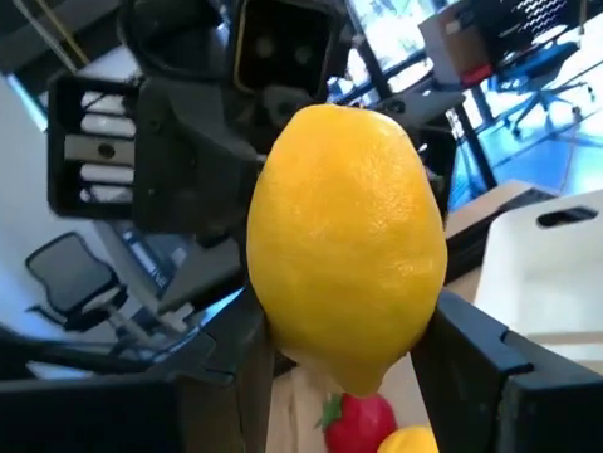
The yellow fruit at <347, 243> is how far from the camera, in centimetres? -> 7.7
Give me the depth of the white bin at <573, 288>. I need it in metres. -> 0.412
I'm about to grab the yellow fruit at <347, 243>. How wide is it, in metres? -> 0.043
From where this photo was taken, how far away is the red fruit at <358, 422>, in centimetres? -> 34.1
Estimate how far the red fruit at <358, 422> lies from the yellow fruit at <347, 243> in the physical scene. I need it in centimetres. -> 31.1
